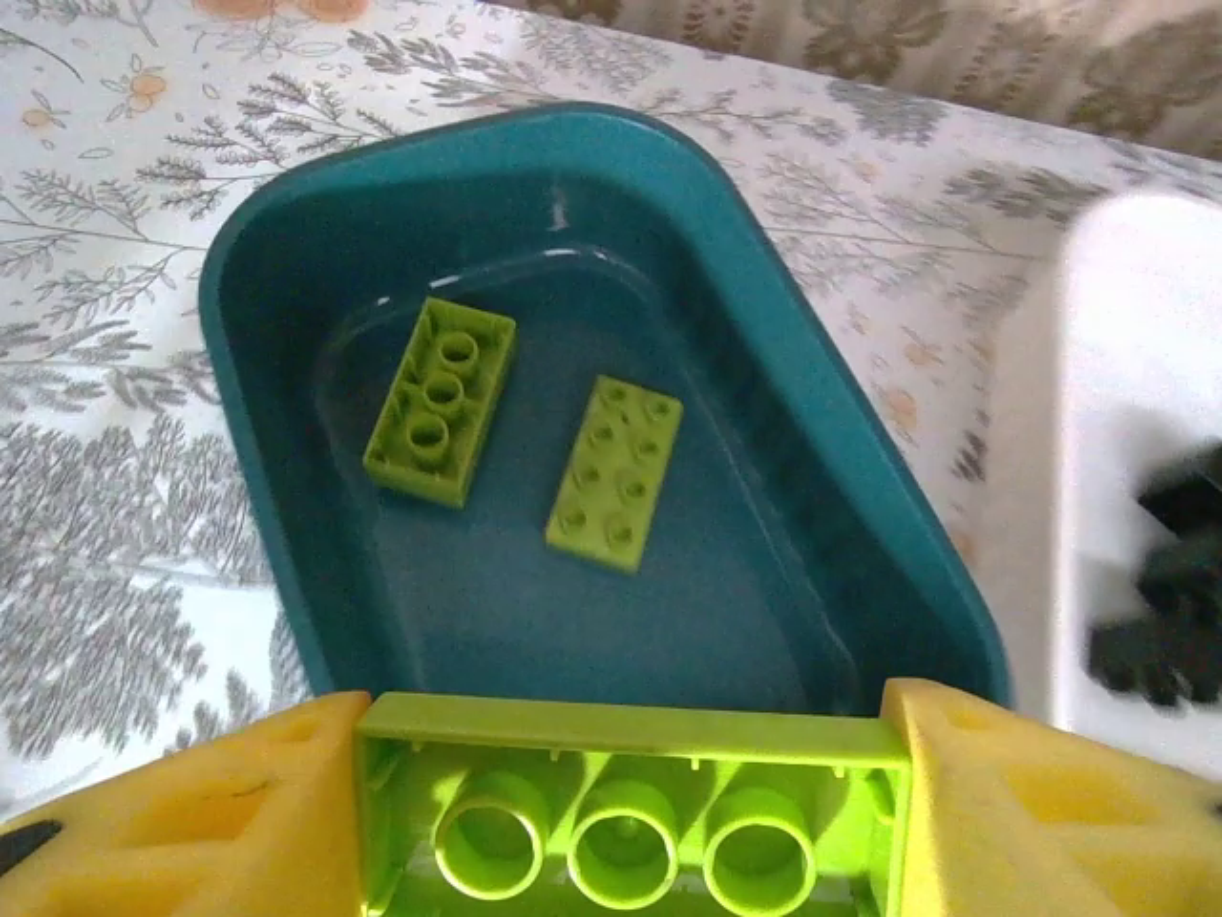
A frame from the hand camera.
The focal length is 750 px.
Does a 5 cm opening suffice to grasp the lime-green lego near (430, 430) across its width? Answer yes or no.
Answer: yes
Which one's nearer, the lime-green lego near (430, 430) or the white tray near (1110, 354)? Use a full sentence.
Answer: In the comparison between the lime-green lego near (430, 430) and the white tray near (1110, 354), the closer to the camera is the lime-green lego.
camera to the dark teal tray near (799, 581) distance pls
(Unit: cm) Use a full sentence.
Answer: From the lens, the dark teal tray near (799, 581) is about 25.5 cm away.
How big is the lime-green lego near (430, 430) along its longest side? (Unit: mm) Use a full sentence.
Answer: End to end, the lime-green lego near (430, 430) spans about 66 mm.
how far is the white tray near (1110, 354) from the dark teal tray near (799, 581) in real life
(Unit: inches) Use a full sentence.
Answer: The distance from the dark teal tray near (799, 581) to the white tray near (1110, 354) is 7.1 in.
